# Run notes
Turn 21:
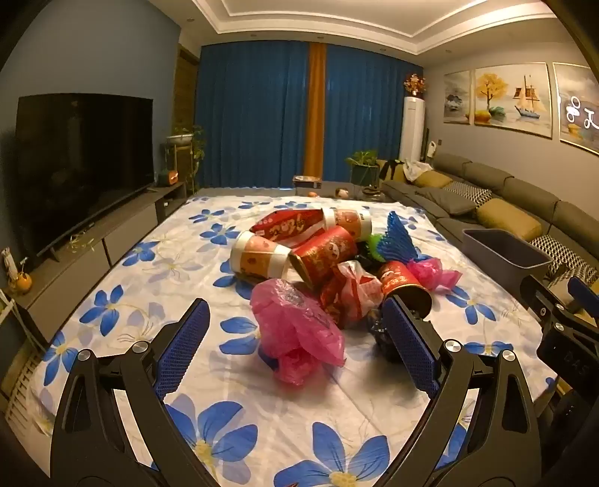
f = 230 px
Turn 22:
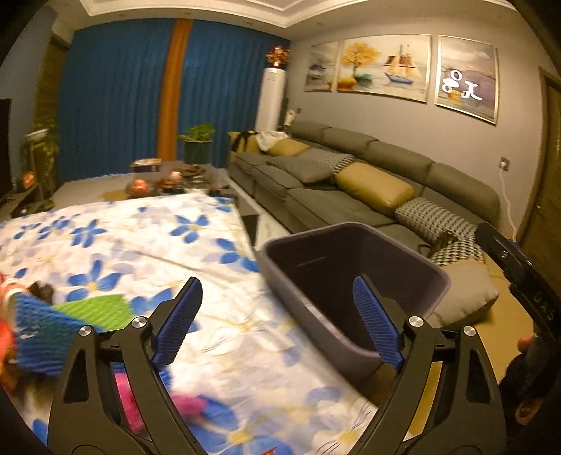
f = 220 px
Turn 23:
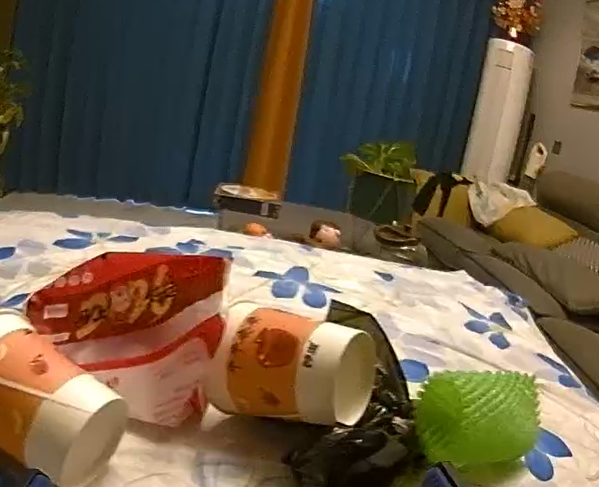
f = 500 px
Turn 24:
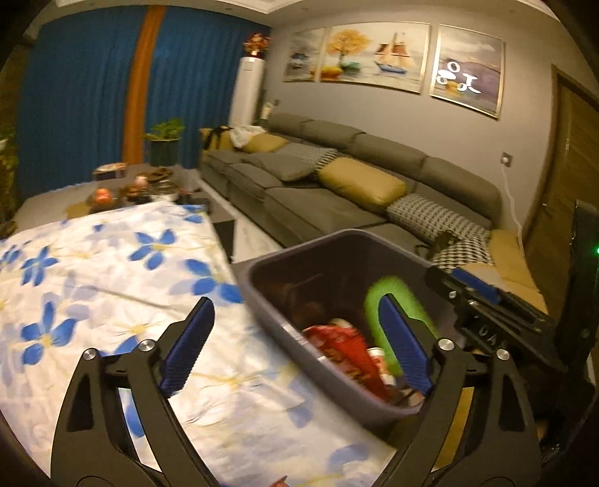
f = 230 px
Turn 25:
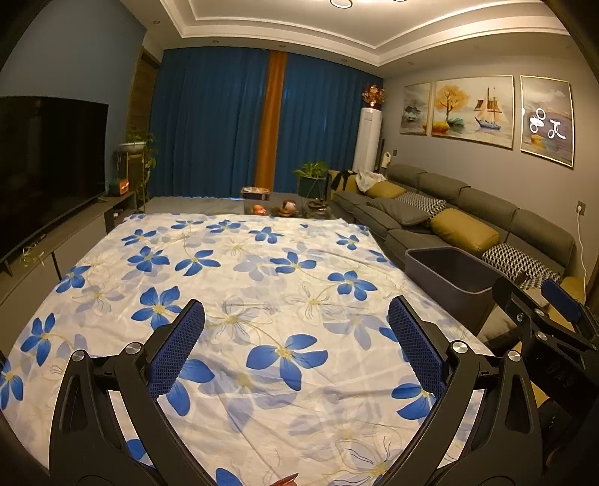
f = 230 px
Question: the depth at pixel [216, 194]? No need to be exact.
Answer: It's about 11 ft away.

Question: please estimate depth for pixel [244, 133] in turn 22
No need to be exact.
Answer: I'd estimate 8 ft.

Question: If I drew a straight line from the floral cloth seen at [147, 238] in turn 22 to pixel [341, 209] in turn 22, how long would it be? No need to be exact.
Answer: About 4 ft apart.

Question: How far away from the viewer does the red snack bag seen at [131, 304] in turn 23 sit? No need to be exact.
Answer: Roughly 1 ft.

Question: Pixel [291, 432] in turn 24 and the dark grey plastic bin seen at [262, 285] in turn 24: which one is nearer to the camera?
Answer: Going with pixel [291, 432] in turn 24.

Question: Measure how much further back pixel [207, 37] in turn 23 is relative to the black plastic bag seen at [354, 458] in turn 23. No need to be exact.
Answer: About 9 ft further away.

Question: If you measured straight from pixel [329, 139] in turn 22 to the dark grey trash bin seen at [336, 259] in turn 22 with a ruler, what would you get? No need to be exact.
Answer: About 7 ft apart.

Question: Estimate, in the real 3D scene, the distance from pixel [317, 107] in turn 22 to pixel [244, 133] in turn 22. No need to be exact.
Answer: That's roughly 3 ft.

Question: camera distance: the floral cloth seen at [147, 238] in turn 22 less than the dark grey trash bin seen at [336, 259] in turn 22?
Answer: yes

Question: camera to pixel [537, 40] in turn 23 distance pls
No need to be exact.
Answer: Around 11 ft.

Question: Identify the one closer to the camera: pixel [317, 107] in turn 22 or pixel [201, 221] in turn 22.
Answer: Pixel [201, 221] in turn 22 is the nearer one.

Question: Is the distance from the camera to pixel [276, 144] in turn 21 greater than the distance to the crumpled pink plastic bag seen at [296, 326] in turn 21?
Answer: yes

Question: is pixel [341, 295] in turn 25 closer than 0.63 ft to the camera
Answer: no

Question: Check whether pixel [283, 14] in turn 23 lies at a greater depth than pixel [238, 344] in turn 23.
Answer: yes

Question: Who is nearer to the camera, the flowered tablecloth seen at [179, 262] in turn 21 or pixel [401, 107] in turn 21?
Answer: That would be the flowered tablecloth seen at [179, 262] in turn 21.

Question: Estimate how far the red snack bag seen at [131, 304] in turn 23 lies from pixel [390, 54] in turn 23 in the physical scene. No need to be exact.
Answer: Looks like 11 ft.

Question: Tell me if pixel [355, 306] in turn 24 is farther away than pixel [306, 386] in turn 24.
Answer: yes

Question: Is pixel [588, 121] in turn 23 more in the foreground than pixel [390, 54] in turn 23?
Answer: yes

